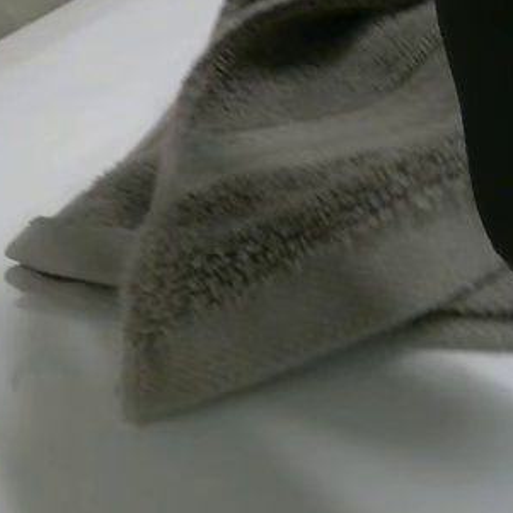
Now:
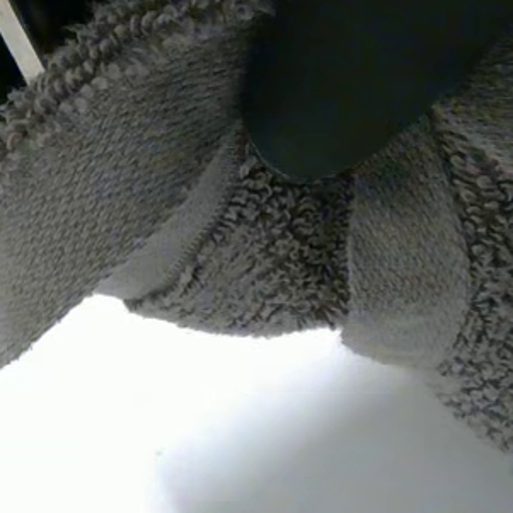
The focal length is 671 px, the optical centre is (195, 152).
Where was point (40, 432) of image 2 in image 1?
out of view
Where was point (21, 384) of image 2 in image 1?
out of view
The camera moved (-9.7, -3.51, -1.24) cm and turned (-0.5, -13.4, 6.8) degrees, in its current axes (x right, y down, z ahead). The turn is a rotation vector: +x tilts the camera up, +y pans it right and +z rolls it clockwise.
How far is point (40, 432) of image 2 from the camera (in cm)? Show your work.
Match in image 1: out of view, so can't triangulate
Depth ≈ 39.0 cm
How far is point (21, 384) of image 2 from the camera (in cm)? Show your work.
Match in image 1: out of view, so can't triangulate
Depth ≈ 45.1 cm
